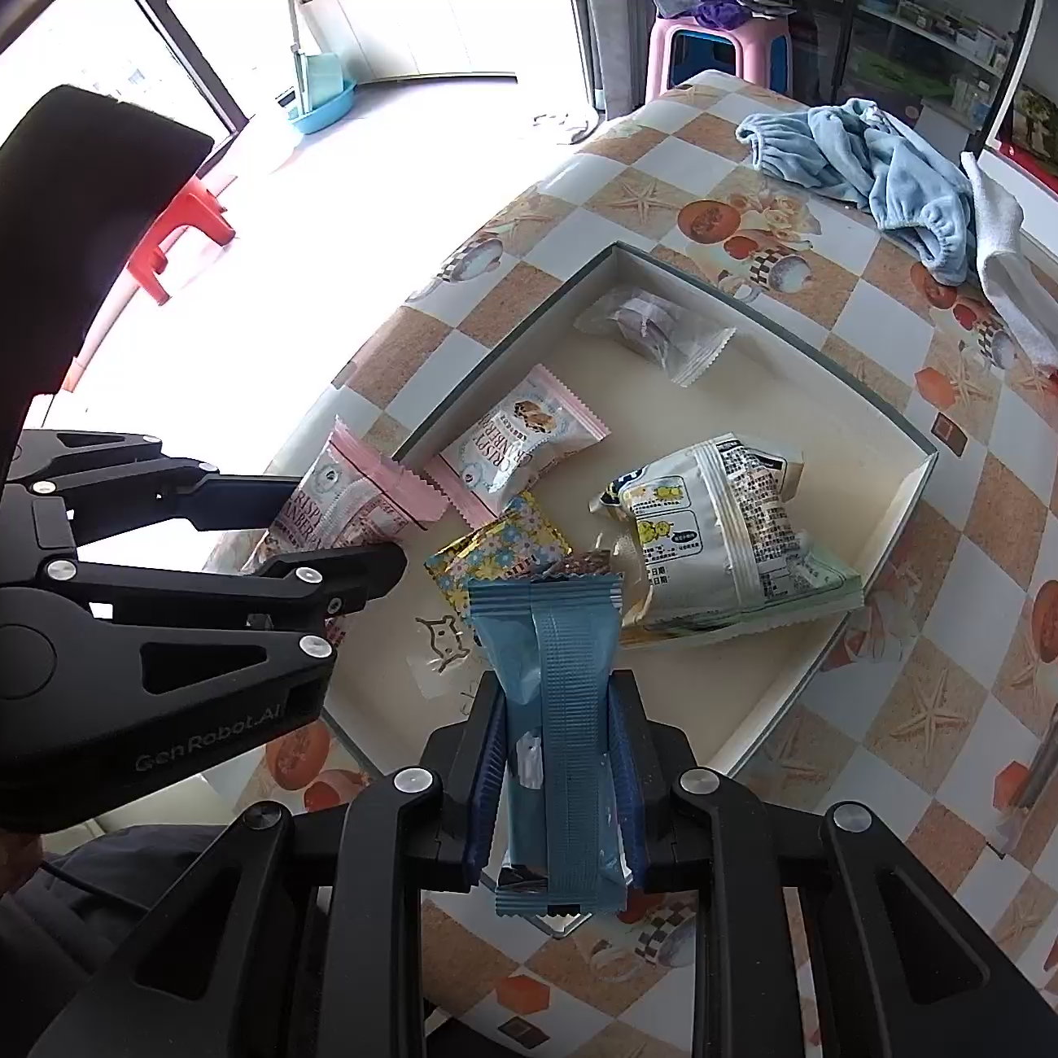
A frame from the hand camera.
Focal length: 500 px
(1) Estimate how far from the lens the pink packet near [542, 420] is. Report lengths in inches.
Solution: 9.3 inches
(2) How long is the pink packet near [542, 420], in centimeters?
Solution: 8.1 centimeters
